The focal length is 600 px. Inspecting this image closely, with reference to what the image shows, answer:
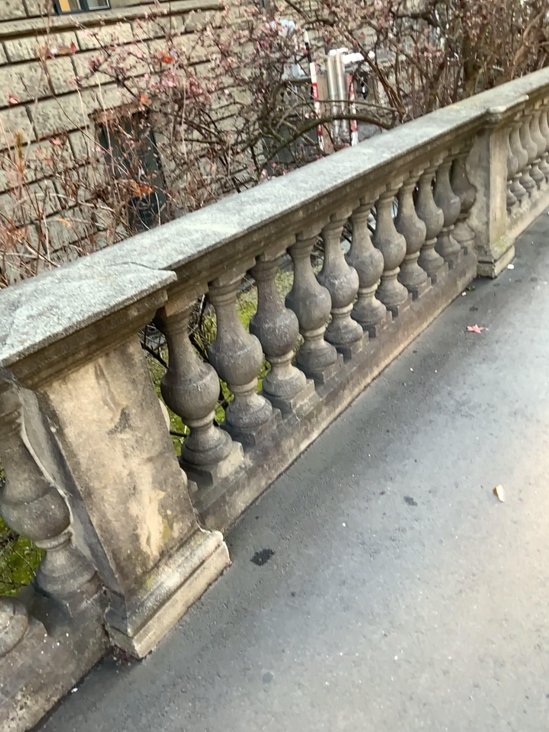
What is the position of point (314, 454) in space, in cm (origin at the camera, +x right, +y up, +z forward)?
(17, -41, 254)

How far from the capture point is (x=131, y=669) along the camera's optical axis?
174 cm

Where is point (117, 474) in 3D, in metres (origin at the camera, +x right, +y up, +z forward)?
(-0.43, -0.32, 1.66)

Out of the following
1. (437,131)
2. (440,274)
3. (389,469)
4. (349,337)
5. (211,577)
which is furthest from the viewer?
(440,274)

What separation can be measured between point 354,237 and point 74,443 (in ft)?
5.72

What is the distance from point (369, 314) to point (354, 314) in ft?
0.44

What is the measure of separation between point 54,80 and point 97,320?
1827mm

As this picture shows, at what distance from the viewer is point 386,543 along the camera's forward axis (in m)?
2.04

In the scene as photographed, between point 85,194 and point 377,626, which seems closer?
point 377,626

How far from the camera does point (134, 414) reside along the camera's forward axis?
1681 mm

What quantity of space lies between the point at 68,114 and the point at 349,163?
1188 millimetres

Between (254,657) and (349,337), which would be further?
(349,337)

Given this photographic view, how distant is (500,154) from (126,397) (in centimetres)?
355

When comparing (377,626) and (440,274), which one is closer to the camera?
(377,626)

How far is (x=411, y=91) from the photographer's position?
4.02 meters

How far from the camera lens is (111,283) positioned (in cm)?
158

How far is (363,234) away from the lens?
2859 mm

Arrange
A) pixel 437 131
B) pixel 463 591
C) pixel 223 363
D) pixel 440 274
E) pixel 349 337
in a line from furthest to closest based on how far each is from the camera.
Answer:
pixel 440 274, pixel 437 131, pixel 349 337, pixel 223 363, pixel 463 591

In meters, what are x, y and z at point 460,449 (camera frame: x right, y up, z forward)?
(0.75, -0.37, 2.43)

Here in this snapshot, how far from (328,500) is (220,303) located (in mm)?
851

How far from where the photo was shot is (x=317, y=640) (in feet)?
5.70

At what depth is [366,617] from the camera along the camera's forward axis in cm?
179

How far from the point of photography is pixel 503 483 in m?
2.21
